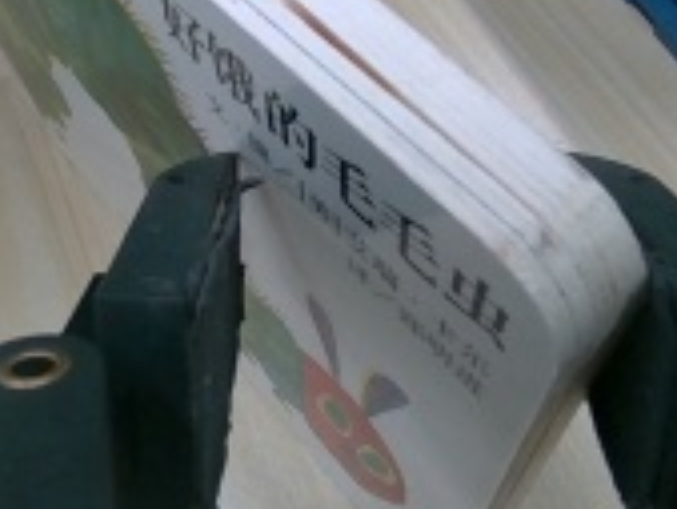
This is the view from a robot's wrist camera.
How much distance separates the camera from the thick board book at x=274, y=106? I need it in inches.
Around 3.6in.
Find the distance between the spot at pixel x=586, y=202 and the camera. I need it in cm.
7.7cm.
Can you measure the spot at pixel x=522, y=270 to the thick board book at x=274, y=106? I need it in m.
Just about 0.032m.
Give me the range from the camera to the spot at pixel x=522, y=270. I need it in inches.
Somewhere near 2.9in.
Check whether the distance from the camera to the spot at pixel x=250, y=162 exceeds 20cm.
no
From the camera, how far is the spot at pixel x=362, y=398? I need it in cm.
The spot at pixel x=362, y=398 sits about 13.3cm away.
